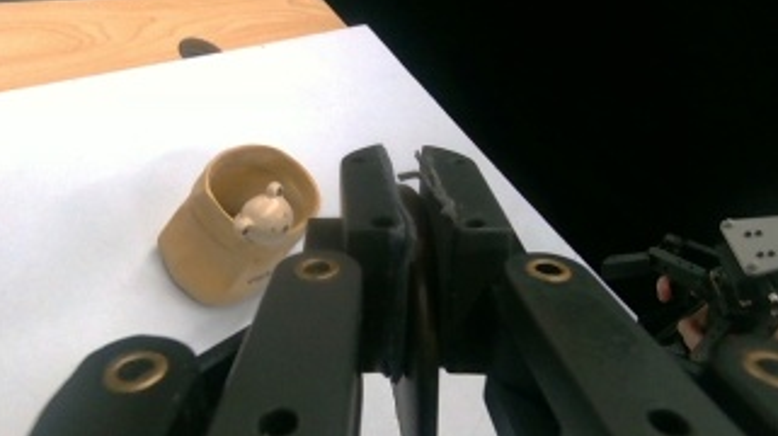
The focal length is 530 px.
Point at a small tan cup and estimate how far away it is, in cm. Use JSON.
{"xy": [233, 228], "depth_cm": 27.2}
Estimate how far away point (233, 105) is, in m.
0.453
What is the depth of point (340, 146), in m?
0.504
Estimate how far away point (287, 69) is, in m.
0.524
